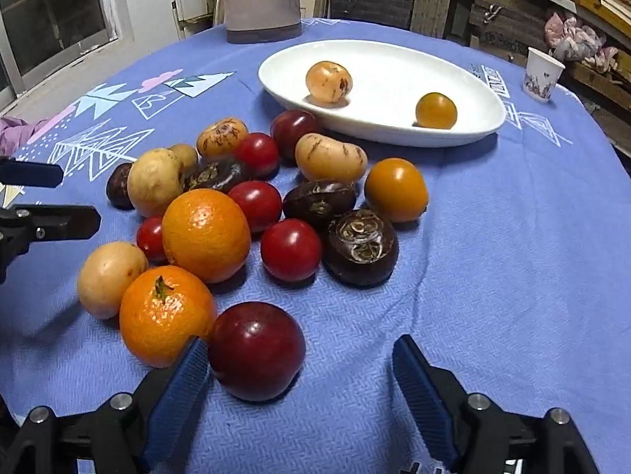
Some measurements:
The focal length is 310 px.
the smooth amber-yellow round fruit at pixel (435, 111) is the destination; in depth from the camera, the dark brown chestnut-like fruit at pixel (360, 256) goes farther
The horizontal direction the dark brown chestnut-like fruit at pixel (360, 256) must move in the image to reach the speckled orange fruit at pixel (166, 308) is left.
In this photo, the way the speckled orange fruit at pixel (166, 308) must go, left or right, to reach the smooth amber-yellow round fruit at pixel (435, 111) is right.
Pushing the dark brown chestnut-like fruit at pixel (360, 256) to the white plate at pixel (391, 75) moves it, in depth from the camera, farther
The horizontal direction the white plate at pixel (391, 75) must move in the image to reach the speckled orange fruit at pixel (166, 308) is left.
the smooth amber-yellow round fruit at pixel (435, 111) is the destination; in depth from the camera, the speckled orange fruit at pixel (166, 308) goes farther
